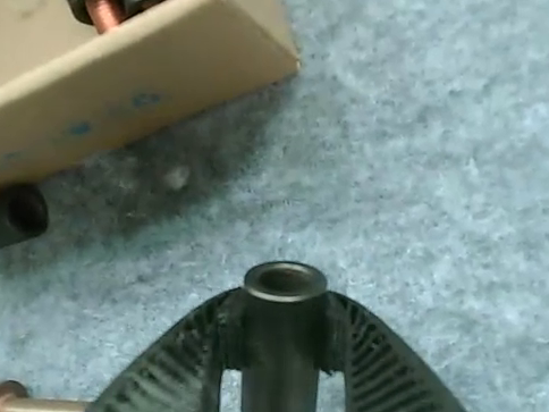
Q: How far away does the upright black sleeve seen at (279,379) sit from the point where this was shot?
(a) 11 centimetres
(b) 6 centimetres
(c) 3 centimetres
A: (a) 11 centimetres
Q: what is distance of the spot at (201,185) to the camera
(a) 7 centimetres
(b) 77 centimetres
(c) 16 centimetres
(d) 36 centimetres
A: (c) 16 centimetres
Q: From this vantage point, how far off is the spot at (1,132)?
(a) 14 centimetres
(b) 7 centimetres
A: (a) 14 centimetres
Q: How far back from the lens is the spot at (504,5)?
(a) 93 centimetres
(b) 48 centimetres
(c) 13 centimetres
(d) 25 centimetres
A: (c) 13 centimetres
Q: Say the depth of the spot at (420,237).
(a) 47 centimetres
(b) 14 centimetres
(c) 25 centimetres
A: (b) 14 centimetres
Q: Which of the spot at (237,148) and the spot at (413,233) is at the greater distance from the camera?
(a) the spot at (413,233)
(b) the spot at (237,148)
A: (b) the spot at (237,148)
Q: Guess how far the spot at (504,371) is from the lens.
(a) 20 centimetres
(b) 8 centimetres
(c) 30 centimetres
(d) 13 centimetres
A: (d) 13 centimetres
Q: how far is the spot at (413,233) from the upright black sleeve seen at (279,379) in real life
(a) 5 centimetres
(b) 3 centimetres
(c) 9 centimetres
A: (a) 5 centimetres
